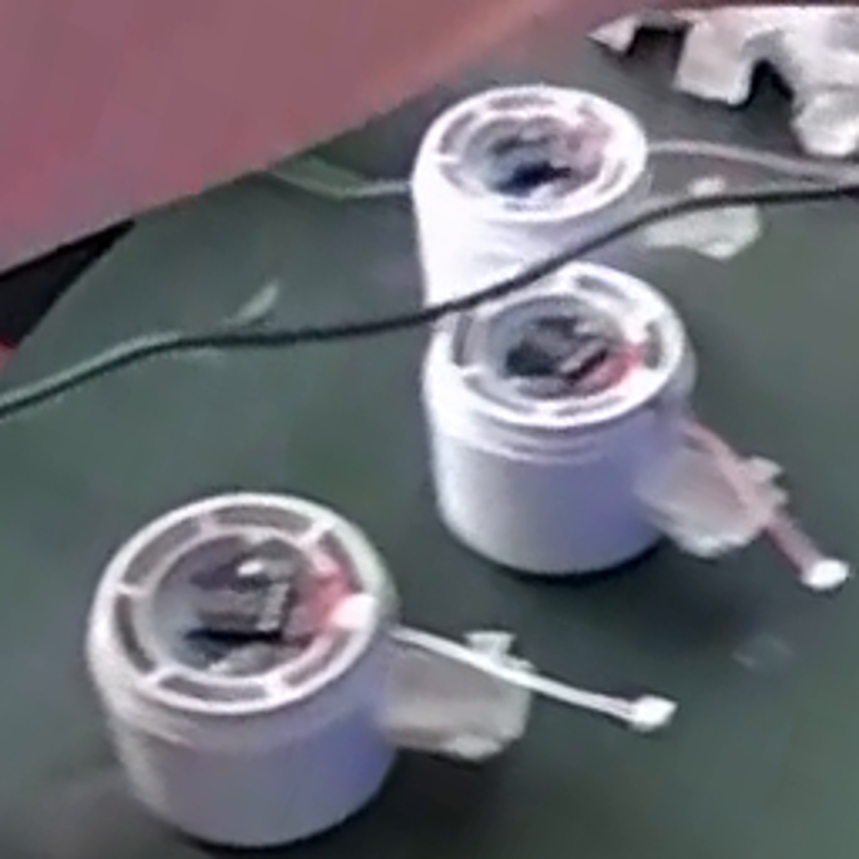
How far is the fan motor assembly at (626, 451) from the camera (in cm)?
45.8
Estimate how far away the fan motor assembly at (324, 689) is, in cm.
40.1
